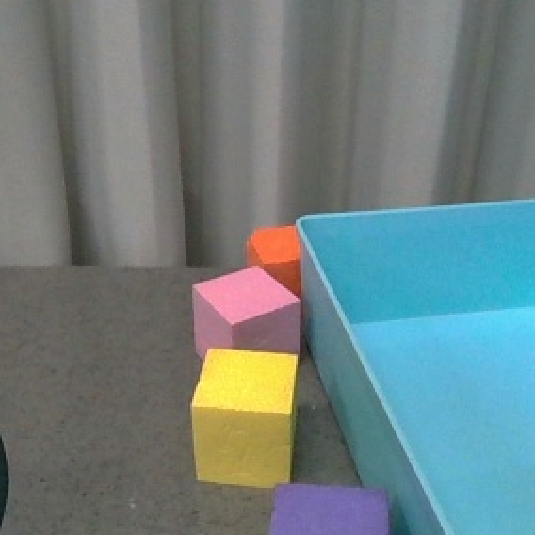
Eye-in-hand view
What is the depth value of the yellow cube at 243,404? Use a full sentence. Along the camera's viewing axis, the yellow cube at 243,404 is 425 mm out.
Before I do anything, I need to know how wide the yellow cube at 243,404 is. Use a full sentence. The real-world width of the yellow cube at 243,404 is close to 57 mm.
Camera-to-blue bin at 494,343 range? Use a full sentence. In this image, the depth of the blue bin at 494,343 is roughly 583 mm.
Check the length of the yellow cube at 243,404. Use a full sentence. Measured end to end, the yellow cube at 243,404 is approximately 81 mm.
